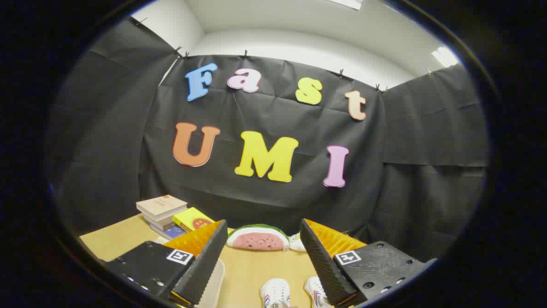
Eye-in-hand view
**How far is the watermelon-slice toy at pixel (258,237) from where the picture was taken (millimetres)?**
about 556 millimetres

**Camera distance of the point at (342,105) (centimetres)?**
about 97.1 centimetres

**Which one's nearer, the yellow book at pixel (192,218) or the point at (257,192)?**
the yellow book at pixel (192,218)

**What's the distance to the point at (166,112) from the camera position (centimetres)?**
about 86.2 centimetres

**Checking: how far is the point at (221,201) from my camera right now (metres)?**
about 0.852 metres

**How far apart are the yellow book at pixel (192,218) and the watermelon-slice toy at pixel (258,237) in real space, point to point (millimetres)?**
about 335 millimetres

